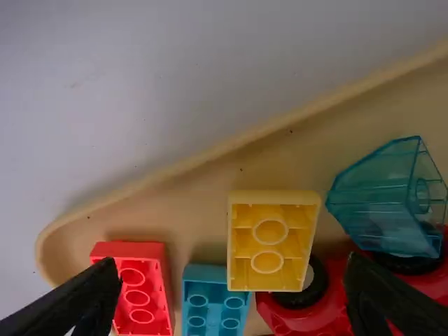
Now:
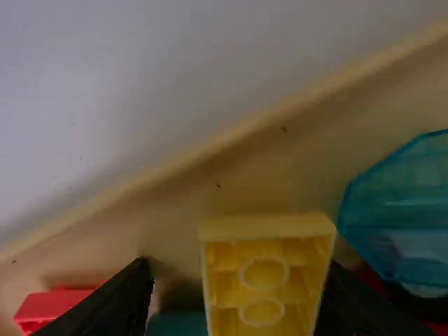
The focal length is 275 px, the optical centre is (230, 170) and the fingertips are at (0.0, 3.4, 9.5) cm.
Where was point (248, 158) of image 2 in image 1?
[264, 151]
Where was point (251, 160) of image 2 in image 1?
[266, 153]
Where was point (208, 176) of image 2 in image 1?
[234, 163]
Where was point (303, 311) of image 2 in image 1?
[297, 264]
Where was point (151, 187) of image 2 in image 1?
[193, 167]
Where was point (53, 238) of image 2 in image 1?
[119, 201]
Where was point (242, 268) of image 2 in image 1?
[255, 226]
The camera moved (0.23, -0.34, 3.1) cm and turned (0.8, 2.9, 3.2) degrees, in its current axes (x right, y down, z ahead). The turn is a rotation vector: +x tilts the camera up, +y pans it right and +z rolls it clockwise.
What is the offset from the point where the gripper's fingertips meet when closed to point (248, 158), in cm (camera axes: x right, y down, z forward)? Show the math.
Match in image 1: (264, 151)
Lens distortion: small
Corrected for the turn = (264, 151) rotated by (-0.8, -2.9, -3.2) degrees = (249, 153)
Parallax in y = 153 - 158 = -5 px, too small to triangulate
Depth by eye ≈ 8.0 cm
Right of the camera = (x - centre x) · depth / focal length = (248 - 230) · 8.0 / 275 = 0.5 cm
Down from the camera = (y - centre y) · depth / focal length = (158 - 170) · 8.0 / 275 = -0.3 cm
Offset = (right, down, depth) - fingertips = (0.5, -0.3, 8.0) - (0.0, 3.4, 9.5) = (0.5, -3.7, -1.5) cm
Between the fingers? no
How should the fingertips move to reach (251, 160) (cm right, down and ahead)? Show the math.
Match in image 1: (266, 153)
Lens distortion: small
Corrected for the turn = (266, 153) rotated by (-0.8, -2.9, -3.2) degrees = (251, 155)
Parallax in y = 155 - 160 = -5 px, too small to triangulate
Depth by eye ≈ 8.0 cm
Right of the camera = (x - centre x) · depth / focal length = (251 - 230) · 8.0 / 275 = 0.6 cm
Down from the camera = (y - centre y) · depth / focal length = (160 - 170) · 8.0 / 275 = -0.3 cm
Offset = (right, down, depth) - fingertips = (0.6, -0.3, 8.0) - (0.0, 3.4, 9.5) = (0.6, -3.7, -1.5) cm
Between the fingers? no
